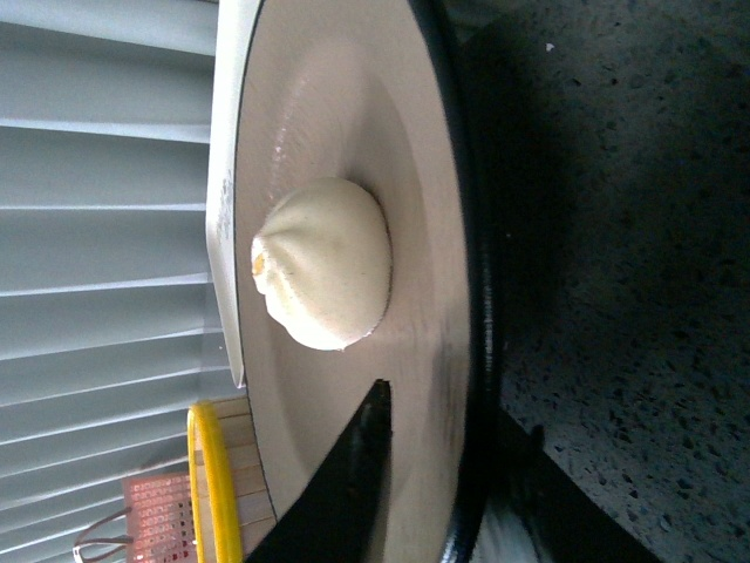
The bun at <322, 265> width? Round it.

The bun at <322, 265>: about 4 cm.

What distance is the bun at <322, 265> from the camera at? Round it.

14 cm, roughly.

